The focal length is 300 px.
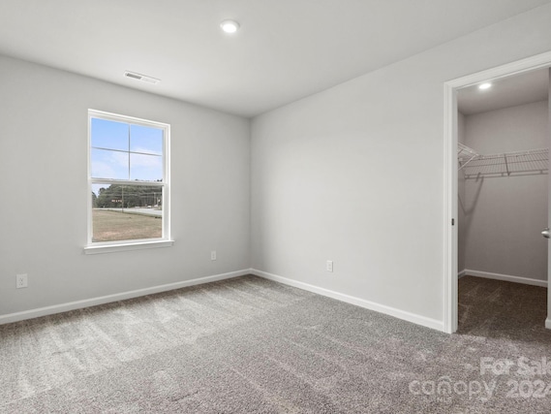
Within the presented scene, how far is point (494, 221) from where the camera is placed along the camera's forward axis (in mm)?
4524

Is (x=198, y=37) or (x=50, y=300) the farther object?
(x=50, y=300)

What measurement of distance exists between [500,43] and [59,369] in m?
3.91

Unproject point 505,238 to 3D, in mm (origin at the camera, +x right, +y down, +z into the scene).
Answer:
(3286, 444, 4432)

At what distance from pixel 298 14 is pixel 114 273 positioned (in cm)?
316

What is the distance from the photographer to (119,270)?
3.44 meters

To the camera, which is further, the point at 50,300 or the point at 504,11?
the point at 50,300

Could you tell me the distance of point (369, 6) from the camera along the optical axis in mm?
2126

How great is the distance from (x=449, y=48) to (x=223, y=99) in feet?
8.29

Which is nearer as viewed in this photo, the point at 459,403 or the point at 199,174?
the point at 459,403

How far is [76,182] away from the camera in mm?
3136

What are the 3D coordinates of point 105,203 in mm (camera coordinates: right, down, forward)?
(-1923, -44, 3401)

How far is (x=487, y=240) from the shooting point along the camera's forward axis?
459 centimetres

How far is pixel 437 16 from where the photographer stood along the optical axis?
2.25 metres

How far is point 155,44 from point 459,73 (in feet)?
8.37

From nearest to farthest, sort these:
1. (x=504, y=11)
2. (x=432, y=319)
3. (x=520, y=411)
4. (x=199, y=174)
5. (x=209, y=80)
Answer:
(x=520, y=411) → (x=504, y=11) → (x=432, y=319) → (x=209, y=80) → (x=199, y=174)

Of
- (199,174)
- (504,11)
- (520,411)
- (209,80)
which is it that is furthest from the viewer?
(199,174)

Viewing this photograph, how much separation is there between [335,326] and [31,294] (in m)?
2.89

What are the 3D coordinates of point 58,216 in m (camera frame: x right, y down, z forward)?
(-2.18, 0.10, 3.03)

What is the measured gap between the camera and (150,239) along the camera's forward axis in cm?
377

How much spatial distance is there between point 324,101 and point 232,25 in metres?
1.61

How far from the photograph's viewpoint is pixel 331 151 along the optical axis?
11.7 feet

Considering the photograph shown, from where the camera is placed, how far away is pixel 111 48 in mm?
2633
